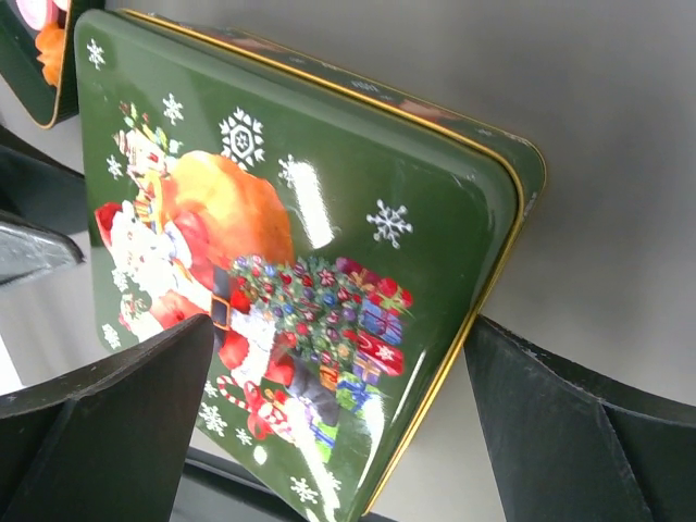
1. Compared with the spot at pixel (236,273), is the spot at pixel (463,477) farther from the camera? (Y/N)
Y.
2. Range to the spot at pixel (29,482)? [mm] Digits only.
63
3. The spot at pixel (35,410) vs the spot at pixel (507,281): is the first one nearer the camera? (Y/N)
Y.
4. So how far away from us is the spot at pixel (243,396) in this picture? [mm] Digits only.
177
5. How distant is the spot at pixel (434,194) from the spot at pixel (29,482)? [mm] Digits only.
96
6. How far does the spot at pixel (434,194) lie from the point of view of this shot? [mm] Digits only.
107
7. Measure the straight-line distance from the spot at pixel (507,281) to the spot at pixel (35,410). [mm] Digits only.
149
